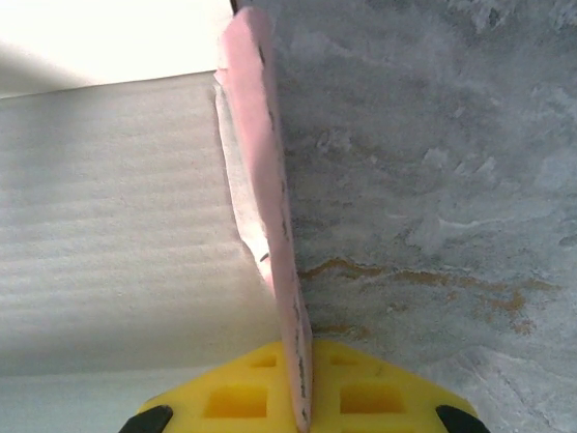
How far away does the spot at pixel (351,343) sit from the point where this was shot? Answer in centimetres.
10.0

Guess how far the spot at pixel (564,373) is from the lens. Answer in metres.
0.097

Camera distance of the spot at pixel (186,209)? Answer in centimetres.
9.4

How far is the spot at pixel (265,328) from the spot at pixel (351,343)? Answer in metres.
0.021

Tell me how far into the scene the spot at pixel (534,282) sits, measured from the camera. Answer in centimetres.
9.3

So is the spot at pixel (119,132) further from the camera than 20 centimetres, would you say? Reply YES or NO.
NO

